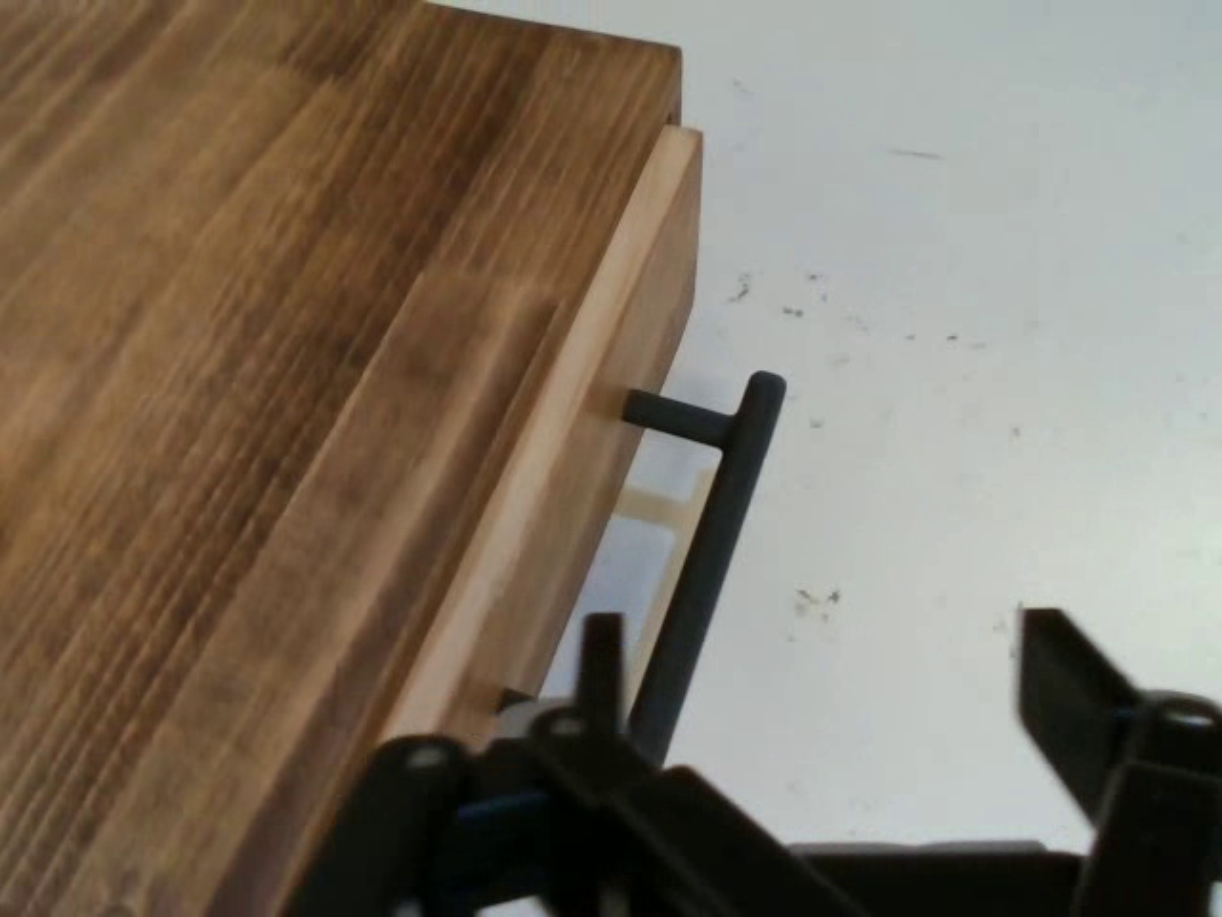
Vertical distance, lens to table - 41 cm.
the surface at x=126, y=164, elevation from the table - 13 cm.
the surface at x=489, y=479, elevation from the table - 13 cm.
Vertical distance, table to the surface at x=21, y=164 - 13 cm.
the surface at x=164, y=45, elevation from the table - 13 cm.
